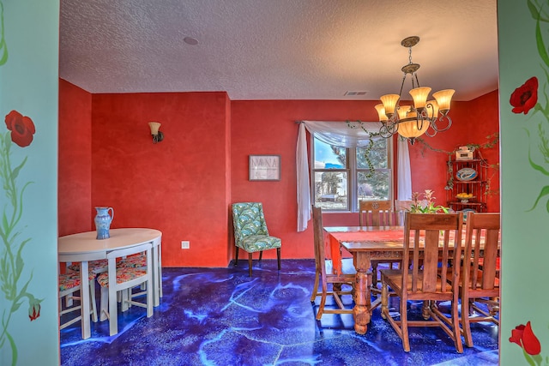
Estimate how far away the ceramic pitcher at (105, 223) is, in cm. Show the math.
Edges: (104, 206), (101, 239)
Actual size ≈ 29.9 cm
Apparent size = sqrt((104 - 101)^2 + (239 - 206)^2) = 33 px
Focal length ≈ 250 px
Depth = focal length * actual size / apparent size = 250 * 29.9 / 33 = 226.5 cm
